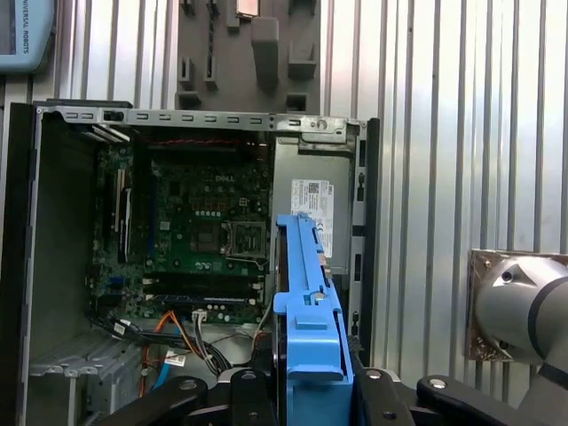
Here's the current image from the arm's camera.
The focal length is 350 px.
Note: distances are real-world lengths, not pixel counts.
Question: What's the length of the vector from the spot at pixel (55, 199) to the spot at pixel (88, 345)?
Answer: 18.3 cm

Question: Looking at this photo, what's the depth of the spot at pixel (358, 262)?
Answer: 34.3 cm

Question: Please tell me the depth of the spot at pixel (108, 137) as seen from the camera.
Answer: 45.8 cm

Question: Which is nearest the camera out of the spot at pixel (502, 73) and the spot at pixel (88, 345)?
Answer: the spot at pixel (88, 345)

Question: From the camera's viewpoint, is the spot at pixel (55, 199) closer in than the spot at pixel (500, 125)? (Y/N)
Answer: Y

